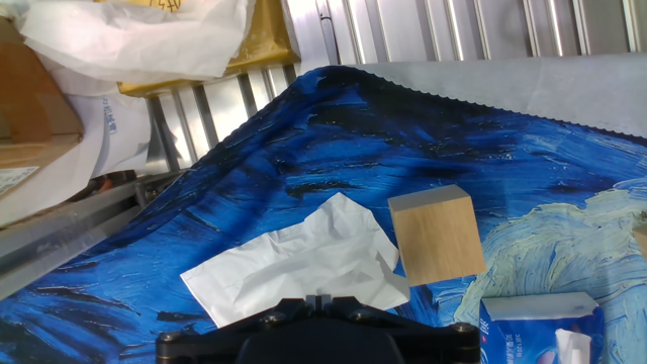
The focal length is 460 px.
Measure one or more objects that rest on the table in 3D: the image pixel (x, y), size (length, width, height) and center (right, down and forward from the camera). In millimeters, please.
1. wooden block: [439, 240], [65, 59, 57], [87, 39, 371] mm

